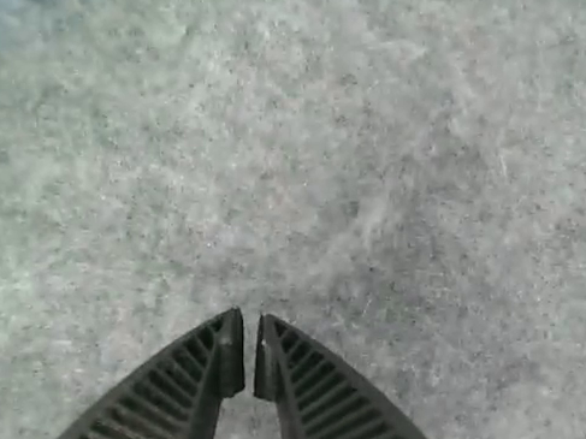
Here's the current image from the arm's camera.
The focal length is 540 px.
How much more distant than the spot at column 234, row 384 is the spot at column 124, row 110?
=> around 32 millimetres
Out of the spot at column 290, row 354 and the spot at column 573, row 212, which is closer in?
=> the spot at column 290, row 354
Find out if the spot at column 337, row 417 is farther than 240 millimetres from the camera
(Y/N)
=> N
